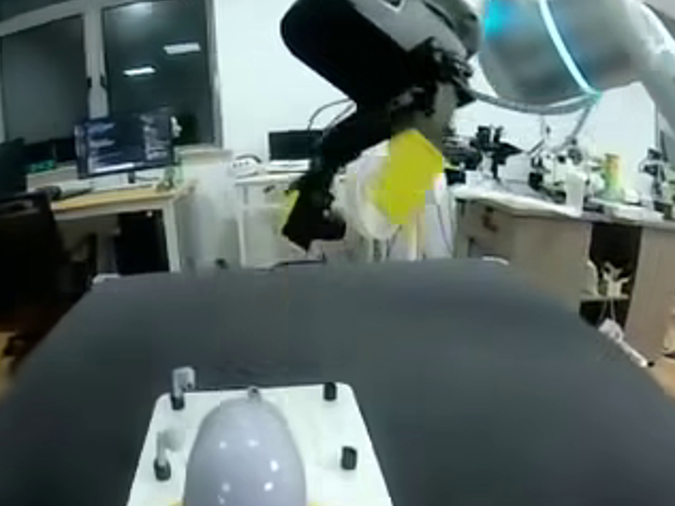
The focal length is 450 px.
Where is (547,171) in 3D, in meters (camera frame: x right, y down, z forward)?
(1.248, -0.514, 2.424)

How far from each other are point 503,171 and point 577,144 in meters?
0.620

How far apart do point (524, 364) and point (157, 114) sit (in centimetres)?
224.6

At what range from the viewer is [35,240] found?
1534 millimetres

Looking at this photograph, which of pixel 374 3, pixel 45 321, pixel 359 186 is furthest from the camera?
pixel 45 321

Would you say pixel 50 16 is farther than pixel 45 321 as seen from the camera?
Yes

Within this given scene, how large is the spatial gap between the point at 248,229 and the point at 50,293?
3.559 feet

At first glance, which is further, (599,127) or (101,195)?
(599,127)

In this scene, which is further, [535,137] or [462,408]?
[535,137]

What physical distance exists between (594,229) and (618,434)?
170.7 centimetres

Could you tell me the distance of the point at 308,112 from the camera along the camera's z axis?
8.941 ft

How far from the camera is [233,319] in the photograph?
506 millimetres

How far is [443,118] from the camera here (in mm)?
206

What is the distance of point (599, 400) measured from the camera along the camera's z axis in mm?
349

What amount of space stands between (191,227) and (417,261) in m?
2.080

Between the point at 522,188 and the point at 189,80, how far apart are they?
210.0cm

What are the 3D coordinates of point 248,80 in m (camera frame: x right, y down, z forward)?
(-0.498, -1.096, 2.634)

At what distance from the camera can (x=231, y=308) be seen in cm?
53.4

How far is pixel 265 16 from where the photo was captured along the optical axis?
254.1cm

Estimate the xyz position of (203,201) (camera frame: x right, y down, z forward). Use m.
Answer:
(-0.774, -0.317, 2.572)

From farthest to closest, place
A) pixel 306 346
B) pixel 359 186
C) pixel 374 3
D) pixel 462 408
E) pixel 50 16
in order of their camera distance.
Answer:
pixel 50 16 > pixel 359 186 > pixel 306 346 > pixel 462 408 > pixel 374 3

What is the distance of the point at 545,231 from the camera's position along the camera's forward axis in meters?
1.497

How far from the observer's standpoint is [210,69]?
267.9 centimetres
